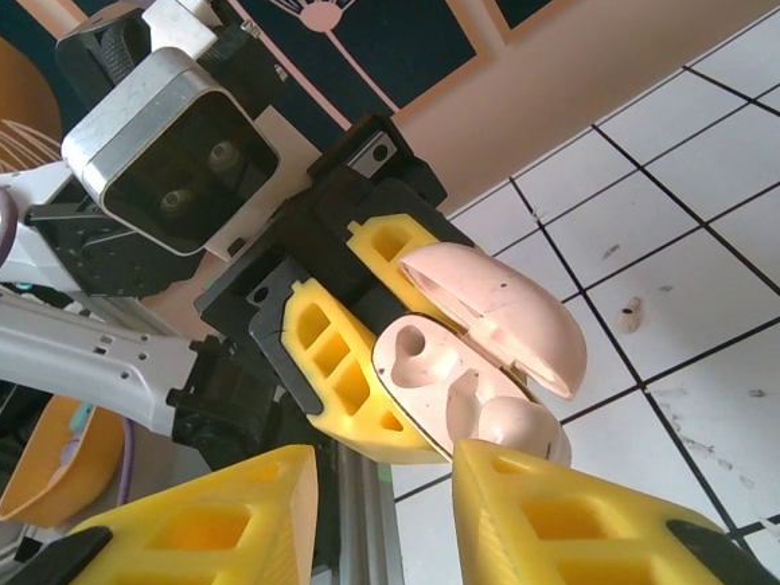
Considering the charging case at x=444, y=374 and the white tile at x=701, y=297, which is farther from the gripper's fingertip position?
A. the white tile
B. the charging case
=> A
So to get the white tile to the lid, are we moving it closer to the camera or farther from the camera?
A. farther
B. closer
=> B
which way does the lid need to move to get to the white tile? left or right?
A. left
B. right
=> B
